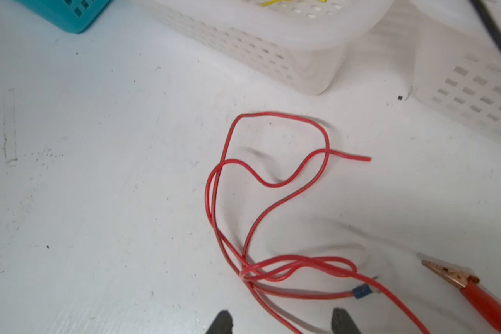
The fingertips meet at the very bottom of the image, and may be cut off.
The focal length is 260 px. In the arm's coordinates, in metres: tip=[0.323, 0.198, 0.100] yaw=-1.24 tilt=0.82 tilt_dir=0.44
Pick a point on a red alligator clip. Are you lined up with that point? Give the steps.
Red alligator clip: pixel (483, 304)
Going straight down, the gripper lands at: (294, 302)
Offset right in the picture ≈ 0.114 m
Offset up in the picture ≈ 0.000 m
Picture right, in the arm's axes = (cos(yaw), sin(yaw)) = (cos(-1.24), sin(-1.24)) = (0.325, -0.946)
Picture up, in the arm's axes = (-sin(yaw), cos(yaw)) = (0.946, 0.325)
Move = offset right · picture right + offset up · picture up = 0.114 · (0.325, -0.946) + 0.000 · (0.946, 0.325) = (0.037, -0.108) m
Target = tip + move = (0.323, 0.198) + (0.037, -0.108) = (0.360, 0.090) m
Distance to move = √(0.037² + (-0.108)²) = 0.114 m
Lined up (within 0.02 m)? 0.114 ≥ 0.02, so no
